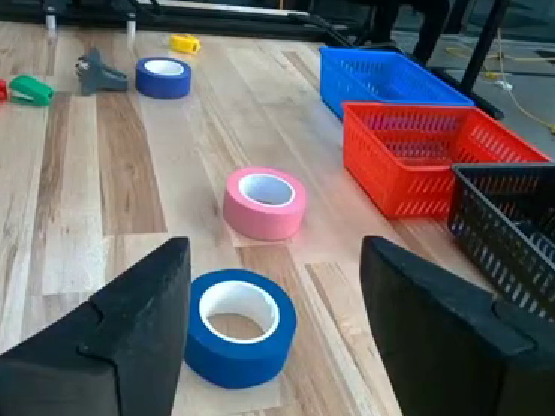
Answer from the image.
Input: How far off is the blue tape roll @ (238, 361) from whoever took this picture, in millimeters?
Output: I'd say 238 mm.
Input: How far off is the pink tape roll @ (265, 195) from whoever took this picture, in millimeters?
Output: I'd say 369 mm.
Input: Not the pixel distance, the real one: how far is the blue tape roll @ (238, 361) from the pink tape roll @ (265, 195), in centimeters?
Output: Roughly 15.3 cm.
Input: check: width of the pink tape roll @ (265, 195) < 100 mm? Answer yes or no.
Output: Yes
